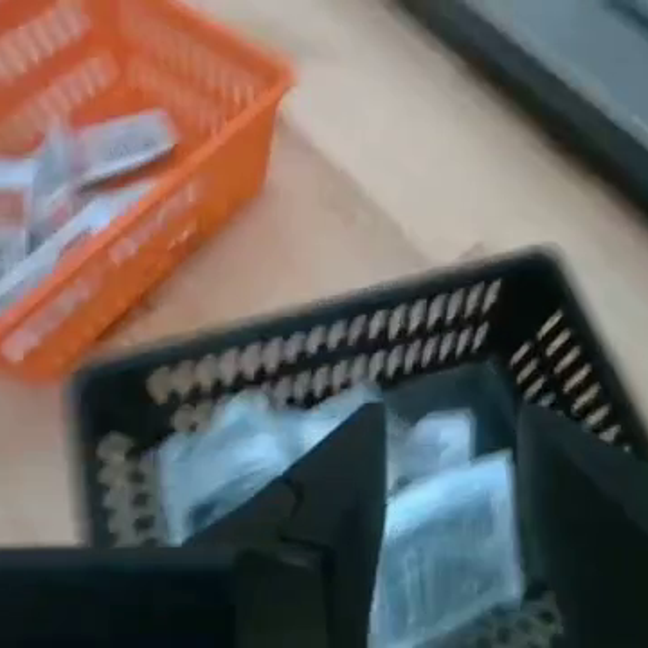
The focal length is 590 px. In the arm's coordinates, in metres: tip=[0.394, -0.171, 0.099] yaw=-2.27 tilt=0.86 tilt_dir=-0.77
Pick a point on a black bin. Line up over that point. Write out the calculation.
Black bin: at (344, 351)
Spot straight below the gripper: (416, 506)
Gap right in the image ≈ -0.024 m
Gap up in the image ≈ 0.052 m
Image right, in the arm's axes = (cos(yaw), sin(yaw)) = (cos(-2.27), sin(-2.27)) = (-0.644, -0.765)
Image up, in the arm's axes = (-sin(yaw), cos(yaw)) = (0.765, -0.644)
Move = gap right · image right + gap up · image up = -0.024 · (-0.644, -0.765) + 0.052 · (0.765, -0.644) = (0.055, -0.015) m
Goal = tip + move = (0.394, -0.171) + (0.055, -0.015) = (0.449, -0.186) m
Distance to move = √(0.055² + (-0.015)²) = 0.057 m
Lined up before the move (within 0.02 m)? 0.057 ≥ 0.02, so no
